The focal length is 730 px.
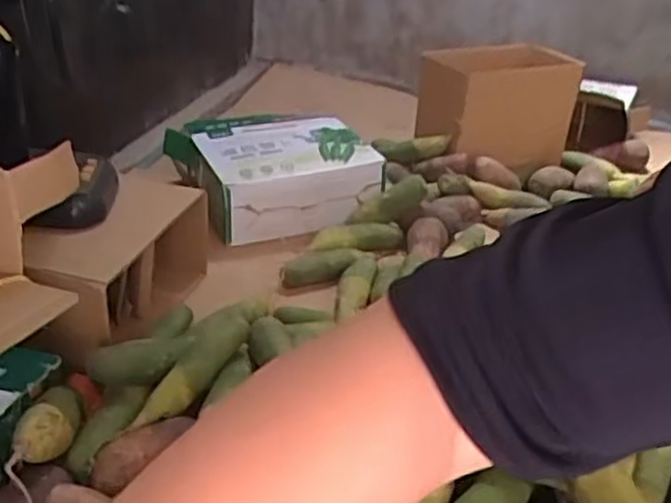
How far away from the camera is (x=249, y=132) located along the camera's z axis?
1679mm

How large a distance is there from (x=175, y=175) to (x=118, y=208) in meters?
0.451

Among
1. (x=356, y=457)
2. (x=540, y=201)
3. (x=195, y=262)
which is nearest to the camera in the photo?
(x=356, y=457)

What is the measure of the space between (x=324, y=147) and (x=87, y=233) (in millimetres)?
610

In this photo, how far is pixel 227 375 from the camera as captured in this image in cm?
97.3

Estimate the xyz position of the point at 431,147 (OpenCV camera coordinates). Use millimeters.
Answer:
(239, -258, 1843)

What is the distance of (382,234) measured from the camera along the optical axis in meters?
1.521

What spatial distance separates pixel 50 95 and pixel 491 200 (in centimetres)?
98.0

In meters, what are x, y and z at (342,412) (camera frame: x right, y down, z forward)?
(0.002, 0.054, 0.244)

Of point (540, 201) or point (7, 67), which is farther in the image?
point (540, 201)

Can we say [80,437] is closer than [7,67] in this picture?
Yes

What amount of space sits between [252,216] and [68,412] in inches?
26.26

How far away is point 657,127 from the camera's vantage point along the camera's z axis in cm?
237.8

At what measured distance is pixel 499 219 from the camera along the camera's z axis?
5.498ft

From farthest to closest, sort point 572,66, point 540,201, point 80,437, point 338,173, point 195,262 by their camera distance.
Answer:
1. point 572,66
2. point 540,201
3. point 338,173
4. point 195,262
5. point 80,437

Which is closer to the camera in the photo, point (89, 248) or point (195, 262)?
point (89, 248)

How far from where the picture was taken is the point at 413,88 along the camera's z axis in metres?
2.565

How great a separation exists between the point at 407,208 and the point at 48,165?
2.981ft

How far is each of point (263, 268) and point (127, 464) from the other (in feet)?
2.211

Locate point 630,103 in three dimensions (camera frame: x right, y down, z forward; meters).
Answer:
(0.883, -0.442, 2.257)

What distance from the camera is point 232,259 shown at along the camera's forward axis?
1.475 meters

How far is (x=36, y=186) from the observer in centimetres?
78.3

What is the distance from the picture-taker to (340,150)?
5.213 ft
